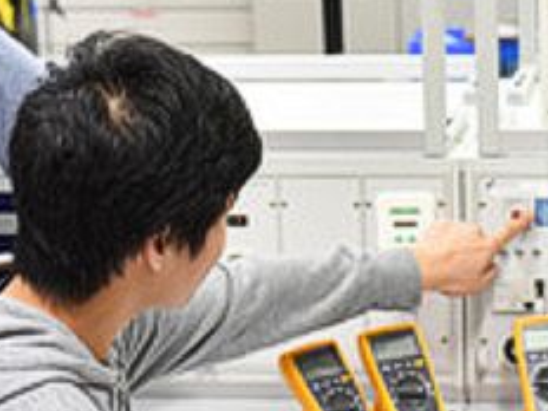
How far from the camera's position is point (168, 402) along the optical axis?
2248 mm

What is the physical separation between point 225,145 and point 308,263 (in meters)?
0.66

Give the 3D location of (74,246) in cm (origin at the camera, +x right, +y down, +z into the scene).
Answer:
(-15, 3, 128)

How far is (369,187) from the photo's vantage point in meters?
2.10

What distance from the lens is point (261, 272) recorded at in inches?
75.5

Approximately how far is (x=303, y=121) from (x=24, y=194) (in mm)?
1002

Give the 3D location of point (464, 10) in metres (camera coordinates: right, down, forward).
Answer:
(0.54, -0.56, 4.50)

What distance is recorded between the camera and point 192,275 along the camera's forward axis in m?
1.37

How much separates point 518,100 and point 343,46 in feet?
6.64

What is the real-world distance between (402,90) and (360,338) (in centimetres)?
62

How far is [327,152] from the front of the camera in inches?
83.3

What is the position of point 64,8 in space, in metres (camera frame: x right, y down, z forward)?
(-0.69, -0.66, 5.41)

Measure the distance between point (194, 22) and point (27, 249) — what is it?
164 inches

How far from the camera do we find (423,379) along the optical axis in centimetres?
200

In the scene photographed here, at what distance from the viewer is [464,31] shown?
3.73 meters

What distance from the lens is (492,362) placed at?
212cm

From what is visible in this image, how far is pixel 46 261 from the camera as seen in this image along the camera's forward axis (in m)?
1.29
